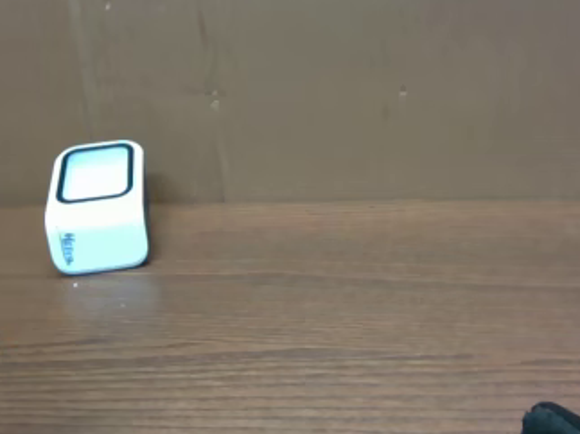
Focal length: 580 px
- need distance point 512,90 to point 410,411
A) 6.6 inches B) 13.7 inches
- B
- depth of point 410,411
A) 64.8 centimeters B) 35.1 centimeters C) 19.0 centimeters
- B
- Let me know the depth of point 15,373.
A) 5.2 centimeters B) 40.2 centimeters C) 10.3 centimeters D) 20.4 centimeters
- B
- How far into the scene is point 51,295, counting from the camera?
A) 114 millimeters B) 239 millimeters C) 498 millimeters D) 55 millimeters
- C
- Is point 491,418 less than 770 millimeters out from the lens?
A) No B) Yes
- B
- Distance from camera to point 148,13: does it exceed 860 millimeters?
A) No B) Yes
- A
